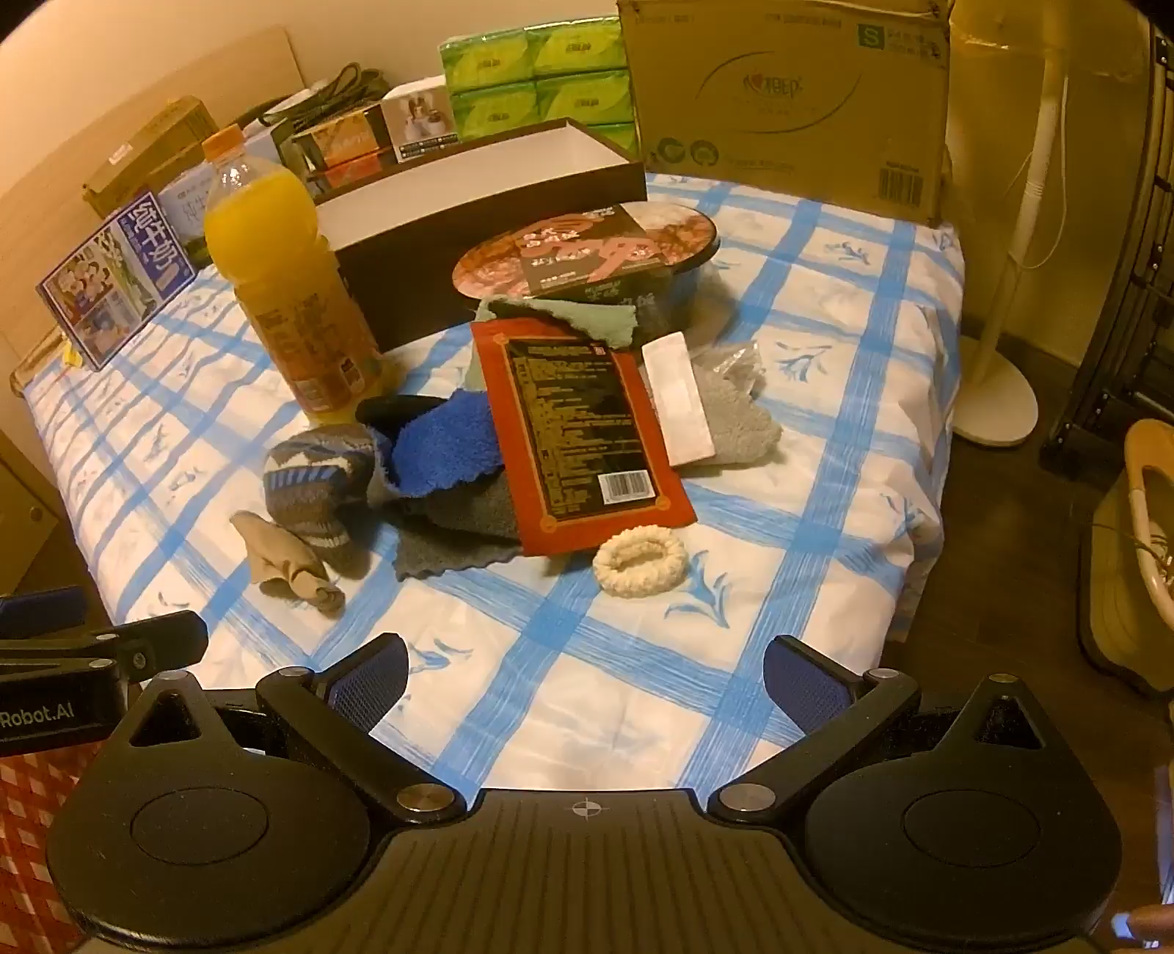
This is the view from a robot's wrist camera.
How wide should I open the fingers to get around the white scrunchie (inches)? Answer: 2.1 inches
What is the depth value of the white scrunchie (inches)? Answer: 12.6 inches
